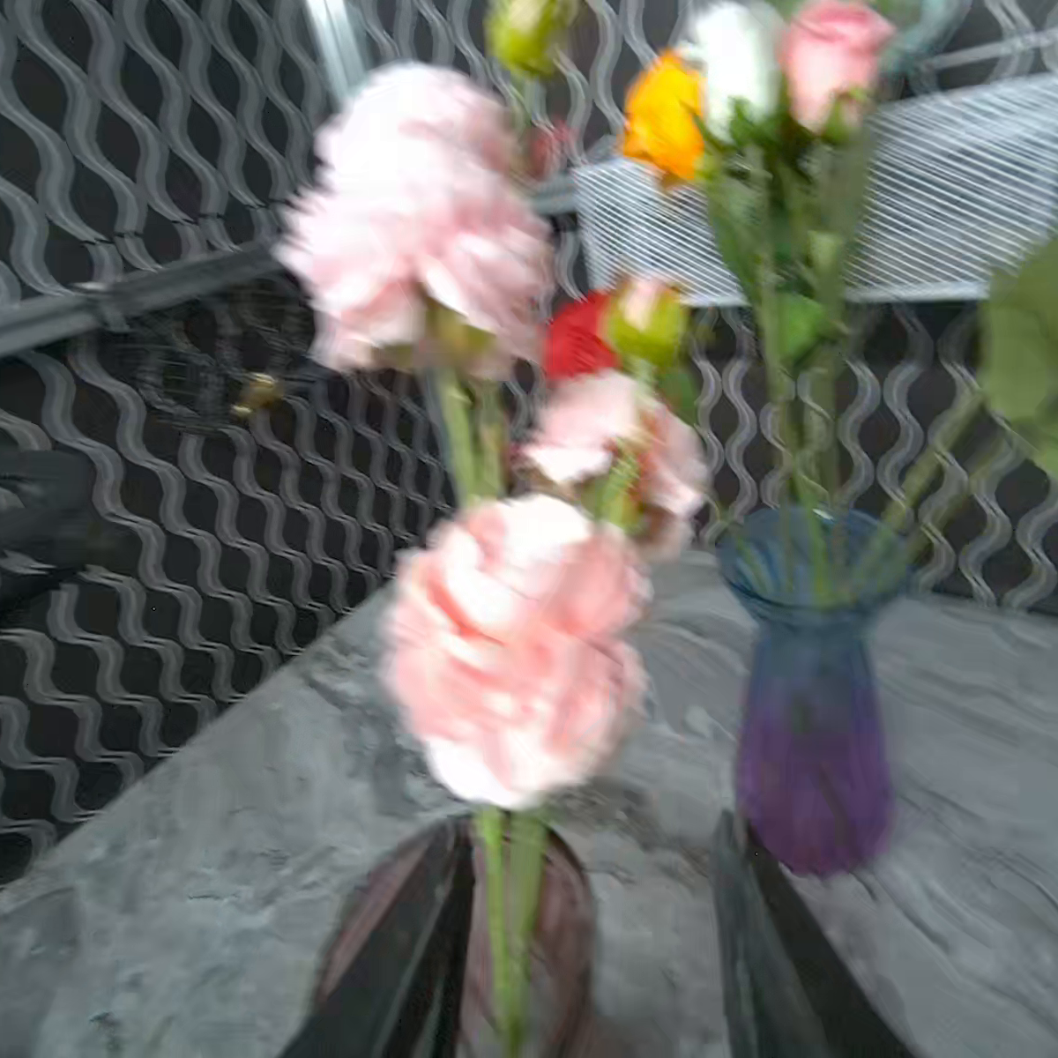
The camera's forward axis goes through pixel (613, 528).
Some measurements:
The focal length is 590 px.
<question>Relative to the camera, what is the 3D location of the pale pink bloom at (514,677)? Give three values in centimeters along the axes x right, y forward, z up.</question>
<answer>(-2.1, 14.5, -3.6)</answer>
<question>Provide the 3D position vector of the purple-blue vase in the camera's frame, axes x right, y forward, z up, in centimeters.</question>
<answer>(13.9, 38.3, -16.2)</answer>
